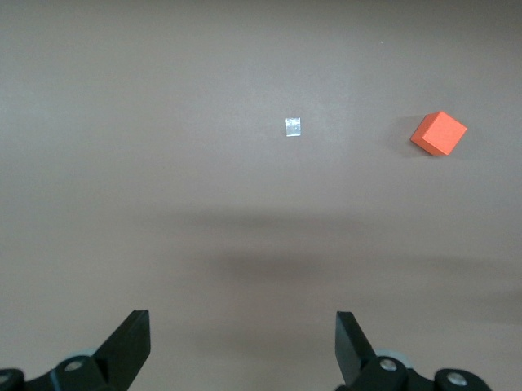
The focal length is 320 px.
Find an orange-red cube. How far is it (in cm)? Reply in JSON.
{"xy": [439, 132], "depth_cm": 47.6}
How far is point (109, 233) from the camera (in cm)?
57.8
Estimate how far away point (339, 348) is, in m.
0.139
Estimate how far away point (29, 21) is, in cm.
53.4
